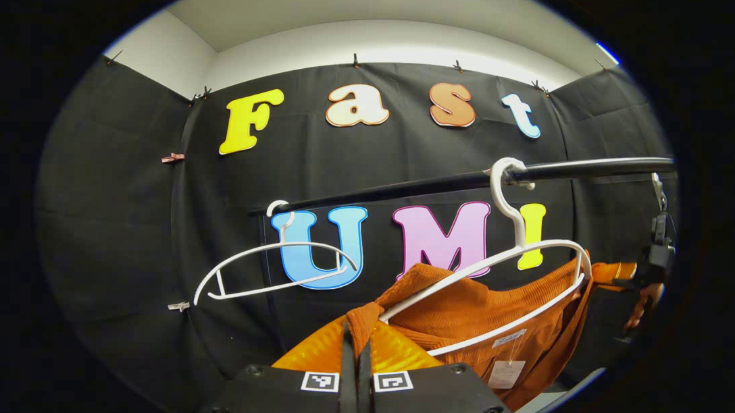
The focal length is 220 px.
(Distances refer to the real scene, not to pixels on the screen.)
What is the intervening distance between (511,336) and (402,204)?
538 millimetres

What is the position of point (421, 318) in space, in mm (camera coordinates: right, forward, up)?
(50, 164, -113)

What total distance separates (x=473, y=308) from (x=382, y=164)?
618mm

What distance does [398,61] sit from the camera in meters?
0.81

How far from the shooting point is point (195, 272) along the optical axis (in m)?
0.64

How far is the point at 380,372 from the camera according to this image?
0.07m

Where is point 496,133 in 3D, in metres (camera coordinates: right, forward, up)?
(0.547, 0.746, 0.353)

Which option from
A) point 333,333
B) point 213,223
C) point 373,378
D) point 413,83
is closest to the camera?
point 373,378

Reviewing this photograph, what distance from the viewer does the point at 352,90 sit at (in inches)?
29.98

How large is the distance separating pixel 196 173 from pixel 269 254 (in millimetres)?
528

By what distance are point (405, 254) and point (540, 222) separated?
596 millimetres

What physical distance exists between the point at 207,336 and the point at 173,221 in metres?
0.62

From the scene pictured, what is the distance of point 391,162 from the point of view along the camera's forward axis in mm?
726

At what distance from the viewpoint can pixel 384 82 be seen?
30.49 inches

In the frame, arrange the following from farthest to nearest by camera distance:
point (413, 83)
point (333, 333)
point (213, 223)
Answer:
point (413, 83) > point (213, 223) > point (333, 333)

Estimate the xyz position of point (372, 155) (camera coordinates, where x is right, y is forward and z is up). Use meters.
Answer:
(0.019, 0.727, 0.200)

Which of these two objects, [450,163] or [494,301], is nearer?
[494,301]

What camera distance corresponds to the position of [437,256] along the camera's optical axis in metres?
0.64

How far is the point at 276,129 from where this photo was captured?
72.9 centimetres

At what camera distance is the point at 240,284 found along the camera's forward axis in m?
0.66

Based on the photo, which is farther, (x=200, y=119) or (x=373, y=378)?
(x=200, y=119)

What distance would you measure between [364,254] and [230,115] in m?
0.87
